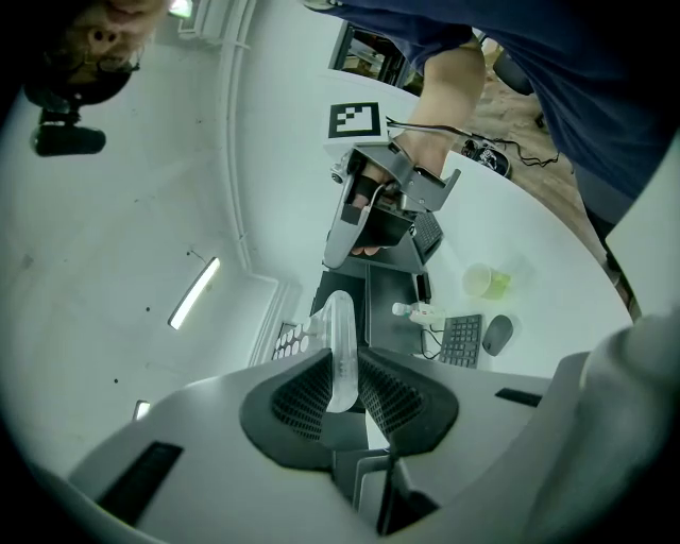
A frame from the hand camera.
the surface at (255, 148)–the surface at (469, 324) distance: 113.1 inches
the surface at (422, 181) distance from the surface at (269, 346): 142.5 inches
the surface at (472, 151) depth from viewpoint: 43.9 inches
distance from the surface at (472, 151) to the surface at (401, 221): 74.9 inches
